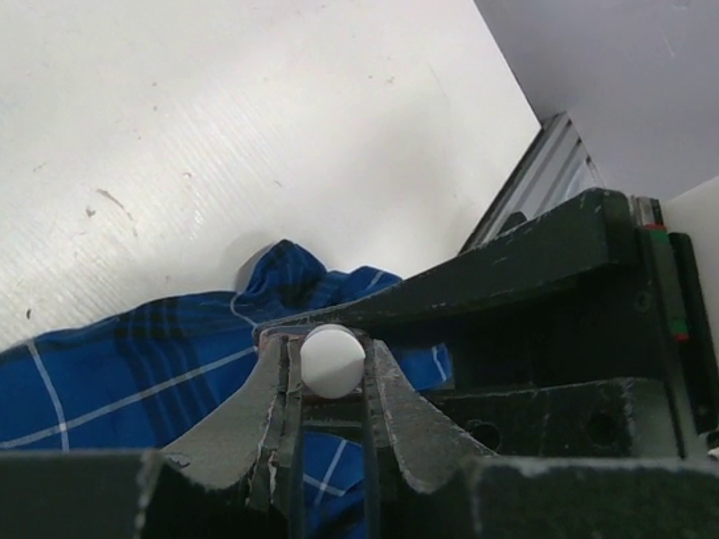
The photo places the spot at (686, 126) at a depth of 718 mm.
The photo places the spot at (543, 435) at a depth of 144 mm.
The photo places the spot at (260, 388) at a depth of 103 mm.
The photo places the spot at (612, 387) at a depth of 132 mm.
